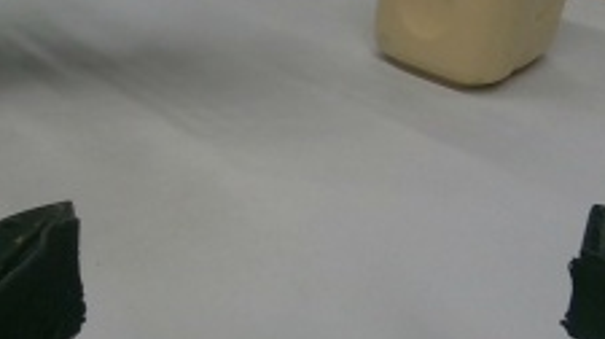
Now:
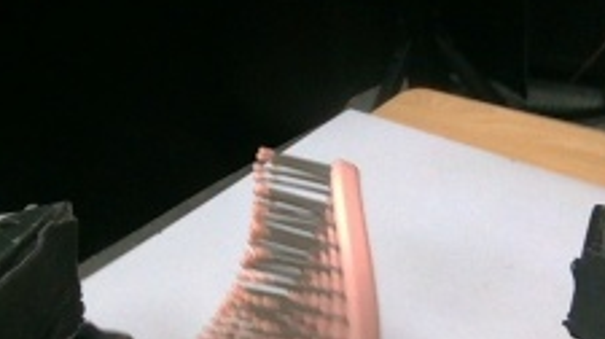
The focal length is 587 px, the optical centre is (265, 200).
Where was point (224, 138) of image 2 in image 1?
hidden
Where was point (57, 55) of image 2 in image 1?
out of view
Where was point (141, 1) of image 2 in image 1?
out of view
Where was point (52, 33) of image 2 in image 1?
out of view
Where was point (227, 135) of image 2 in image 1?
hidden
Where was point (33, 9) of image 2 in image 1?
out of view
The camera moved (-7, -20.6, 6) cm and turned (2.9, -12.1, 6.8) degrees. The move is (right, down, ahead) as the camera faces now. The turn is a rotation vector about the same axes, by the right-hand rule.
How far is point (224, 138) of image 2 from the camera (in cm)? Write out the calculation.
Same point in image 1: hidden, so can't triangulate
Depth by eye ≈ 141.5 cm
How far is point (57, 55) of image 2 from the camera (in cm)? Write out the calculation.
Same point in image 1: out of view, so can't triangulate
Depth by eye ≈ 110.9 cm
